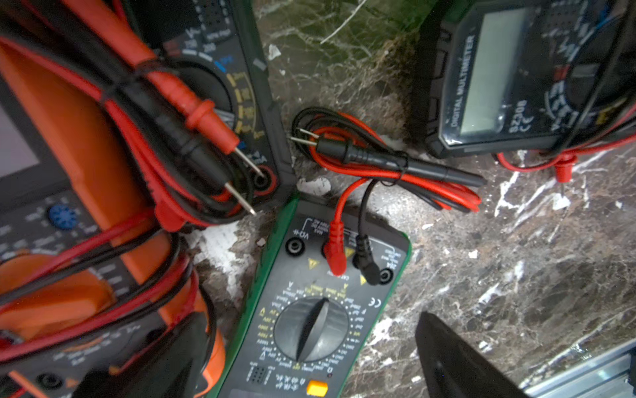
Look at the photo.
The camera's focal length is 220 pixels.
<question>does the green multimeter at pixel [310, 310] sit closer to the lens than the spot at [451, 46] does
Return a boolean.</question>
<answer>False</answer>
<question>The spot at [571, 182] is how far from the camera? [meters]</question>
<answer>~0.157 m.</answer>
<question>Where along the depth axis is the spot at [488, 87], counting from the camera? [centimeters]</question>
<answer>~9.5 cm.</answer>
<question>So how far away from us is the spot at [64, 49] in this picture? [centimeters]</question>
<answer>~6.5 cm.</answer>
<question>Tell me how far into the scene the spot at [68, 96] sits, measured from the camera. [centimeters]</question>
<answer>~7.6 cm.</answer>
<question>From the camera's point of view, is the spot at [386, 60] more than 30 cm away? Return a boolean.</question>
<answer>False</answer>
